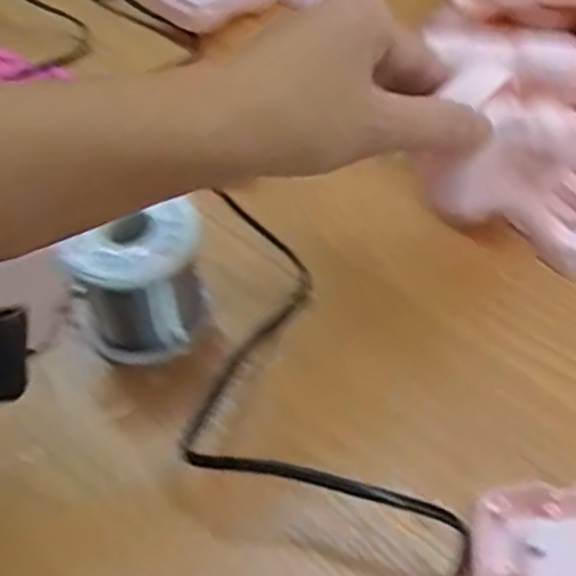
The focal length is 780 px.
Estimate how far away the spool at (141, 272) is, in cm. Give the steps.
Endpoints: (119, 220), (175, 358)
Physical size ≈ 7.0 cm
Size in the image = sqrt((175 - 119)^2 + (358 - 220)^2) = 149 px
Depth = focal length * physical size / size in the image = 780 * 7.0 / 149 = 36.6 cm
